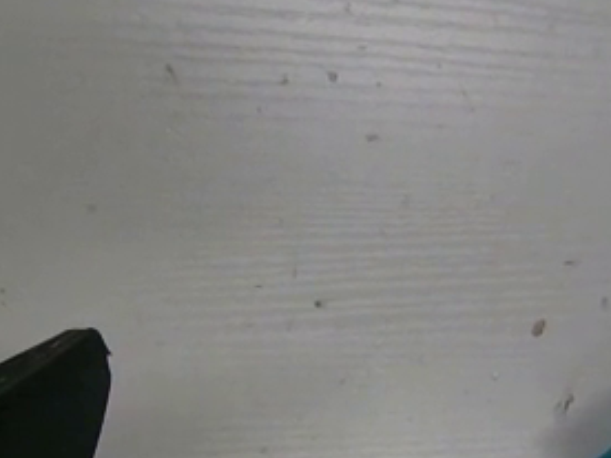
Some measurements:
Prompt: What is the distance between the camera and the surface at (366,401)?
Response: Approximately 248 mm

Prompt: closer to camera: the surface at (530,352) or the surface at (52,319)?
Response: The surface at (52,319)

Prompt: Looking at this photo, what's the depth of the surface at (211,65)?
Response: Approximately 232 mm

Prompt: Guess how far the surface at (25,140) is from the lens.
Response: Approximately 222 mm

Prompt: How far is the surface at (52,319) to the surface at (211,65)?
Response: Approximately 77 mm

Prompt: does the surface at (388,213) sit further than 500 mm away from the lens
(Y/N)
Response: N

Prompt: From where this photo was taken, how far away is the surface at (129,34)?
Response: Approximately 226 mm

